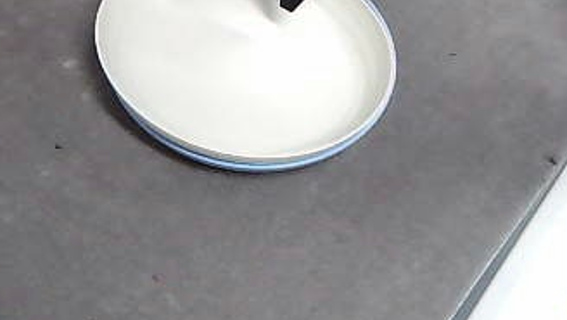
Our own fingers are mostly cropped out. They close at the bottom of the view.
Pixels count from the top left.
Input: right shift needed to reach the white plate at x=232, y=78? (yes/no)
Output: No.
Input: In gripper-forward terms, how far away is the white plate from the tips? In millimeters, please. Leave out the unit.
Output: 407
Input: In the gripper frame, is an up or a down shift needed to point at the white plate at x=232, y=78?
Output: down
